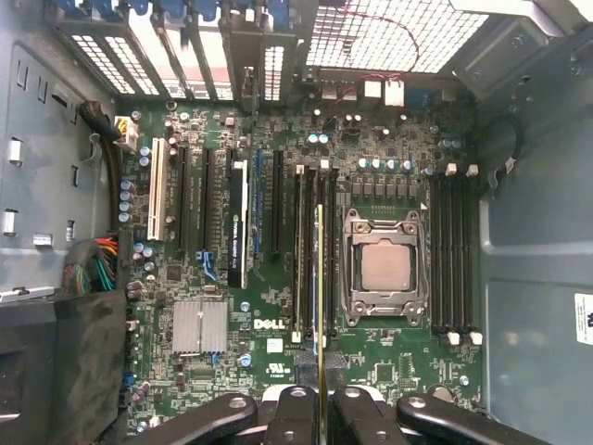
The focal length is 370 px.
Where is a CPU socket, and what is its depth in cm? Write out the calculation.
Location: (384, 283)
Opposite edges: (384, 221), (384, 316)
Size in pixels = 316 - 221 = 95 px
Real size ~ 8.4 cm
Distance from the camera = focal length * real size / size in pixels = 370 * 8.4 / 95 = 32.7 cm
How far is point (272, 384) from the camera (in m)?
0.31
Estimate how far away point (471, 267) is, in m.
0.33
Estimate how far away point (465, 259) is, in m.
0.33
